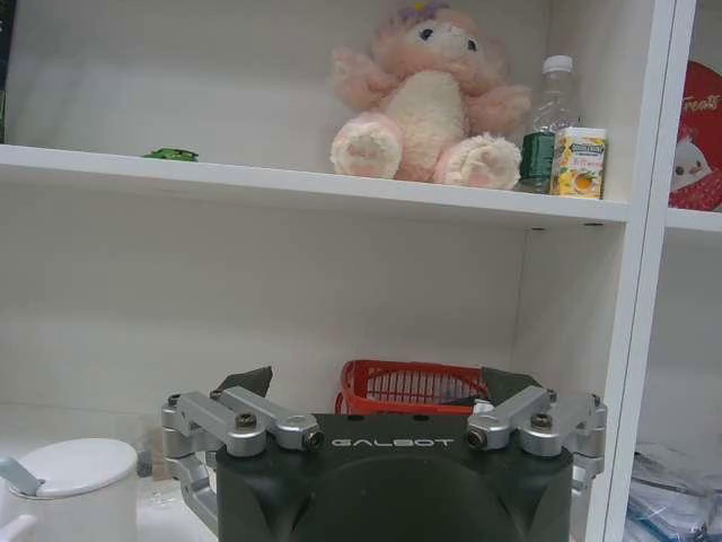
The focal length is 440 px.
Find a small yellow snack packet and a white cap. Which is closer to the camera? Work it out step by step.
Small yellow snack packet: at (580, 147), depth ≈ 45.2 cm
White cap: at (560, 62), depth ≈ 50.8 cm
Compare the depths: 45.2 < 50.8
Closer: small yellow snack packet
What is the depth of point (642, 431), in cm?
67.0
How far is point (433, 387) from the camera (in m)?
0.653
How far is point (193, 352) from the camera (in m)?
0.653
